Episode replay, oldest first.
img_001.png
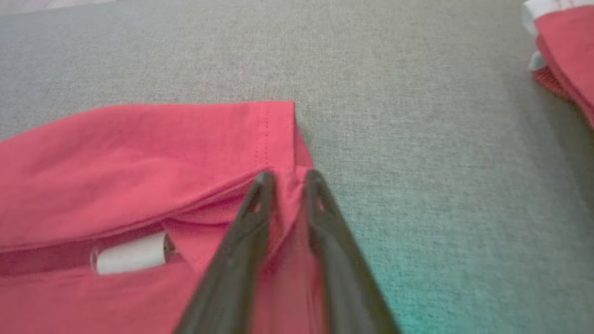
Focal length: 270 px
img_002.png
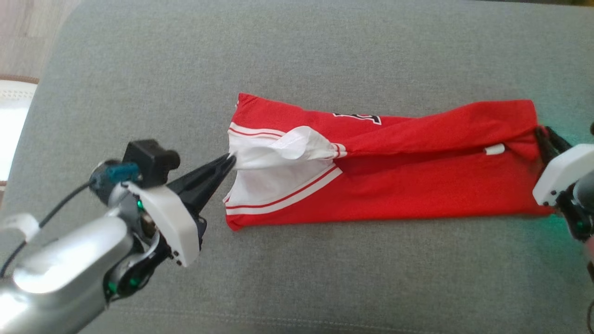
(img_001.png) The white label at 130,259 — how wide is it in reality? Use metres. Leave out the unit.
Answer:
0.012
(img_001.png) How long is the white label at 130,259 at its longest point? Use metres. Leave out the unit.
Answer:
0.030
